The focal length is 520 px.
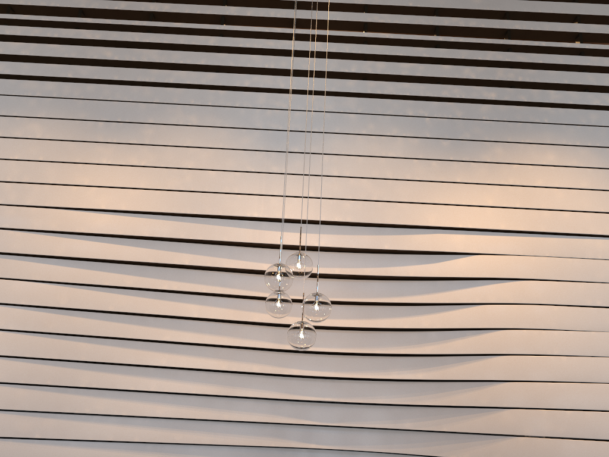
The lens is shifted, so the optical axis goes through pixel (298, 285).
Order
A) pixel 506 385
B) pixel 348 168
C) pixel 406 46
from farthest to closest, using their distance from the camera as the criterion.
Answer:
pixel 406 46
pixel 348 168
pixel 506 385

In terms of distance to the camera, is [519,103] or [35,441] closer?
[35,441]

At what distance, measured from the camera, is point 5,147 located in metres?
3.92

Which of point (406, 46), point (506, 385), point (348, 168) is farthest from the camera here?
point (406, 46)

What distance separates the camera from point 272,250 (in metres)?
3.89

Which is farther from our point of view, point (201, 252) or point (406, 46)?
point (406, 46)

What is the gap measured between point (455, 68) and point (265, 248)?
209cm

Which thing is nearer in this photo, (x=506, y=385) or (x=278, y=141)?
(x=506, y=385)

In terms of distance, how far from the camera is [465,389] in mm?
3738

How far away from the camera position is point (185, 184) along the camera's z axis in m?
3.87

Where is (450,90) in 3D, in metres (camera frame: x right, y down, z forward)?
(1.19, -1.52, 4.11)

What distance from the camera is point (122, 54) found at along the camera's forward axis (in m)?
4.14

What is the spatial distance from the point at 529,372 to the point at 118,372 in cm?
288

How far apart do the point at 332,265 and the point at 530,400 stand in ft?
5.37

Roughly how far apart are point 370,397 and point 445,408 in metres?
0.56

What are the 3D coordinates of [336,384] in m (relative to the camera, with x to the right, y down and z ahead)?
(0.30, 0.77, 4.08)

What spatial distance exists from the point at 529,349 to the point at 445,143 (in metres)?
1.64

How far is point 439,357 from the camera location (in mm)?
3848

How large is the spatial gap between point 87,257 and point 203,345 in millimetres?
1053

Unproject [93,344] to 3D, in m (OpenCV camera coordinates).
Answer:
(-1.47, 0.42, 3.76)

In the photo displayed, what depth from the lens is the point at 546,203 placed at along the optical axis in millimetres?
3878

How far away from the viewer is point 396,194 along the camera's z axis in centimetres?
387

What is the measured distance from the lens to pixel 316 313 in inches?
114
